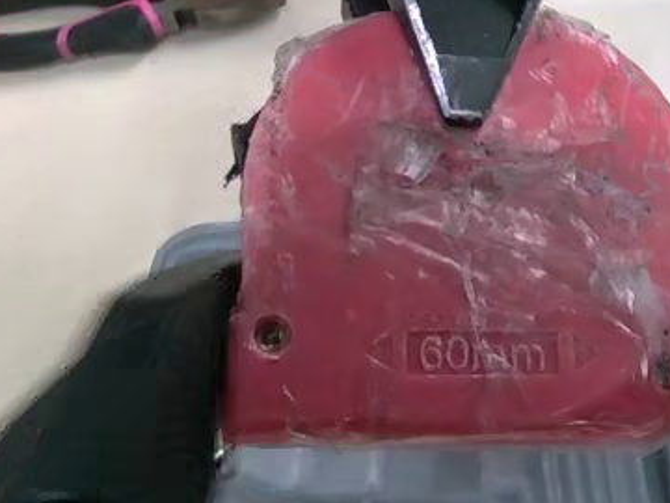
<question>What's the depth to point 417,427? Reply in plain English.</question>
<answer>Point 417,427 sits about 8.3 centimeters away.</answer>
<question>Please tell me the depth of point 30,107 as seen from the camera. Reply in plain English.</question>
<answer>Its depth is about 31.2 centimeters.</answer>
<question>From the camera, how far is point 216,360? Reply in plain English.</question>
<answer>The camera is 8.7 centimeters from point 216,360.</answer>
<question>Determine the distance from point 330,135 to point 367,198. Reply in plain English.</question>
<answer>Roughly 0.9 centimeters.</answer>
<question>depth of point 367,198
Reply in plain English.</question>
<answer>It's about 8.9 centimeters away.</answer>
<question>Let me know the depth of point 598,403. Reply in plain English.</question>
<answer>That's 8.2 centimeters.</answer>
